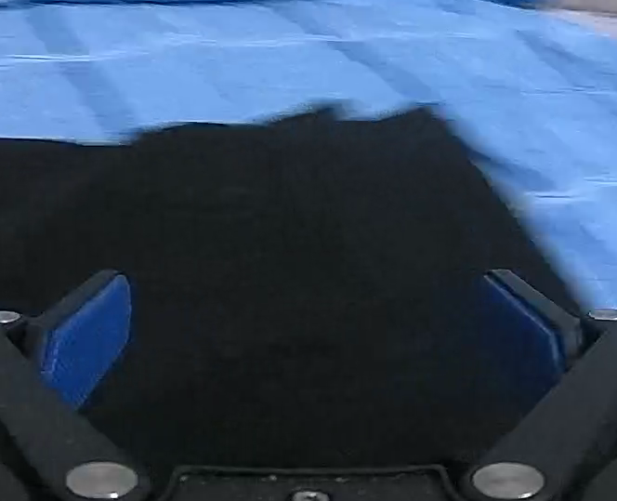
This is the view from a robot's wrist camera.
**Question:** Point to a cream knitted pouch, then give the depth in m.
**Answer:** I can't tell, because I don't see any cream knitted pouch.

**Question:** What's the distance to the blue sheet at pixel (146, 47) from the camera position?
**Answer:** Roughly 0.439 metres

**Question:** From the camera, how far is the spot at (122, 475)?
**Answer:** Roughly 0.067 metres

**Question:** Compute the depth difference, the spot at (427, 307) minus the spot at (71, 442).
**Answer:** Roughly 0.240 metres

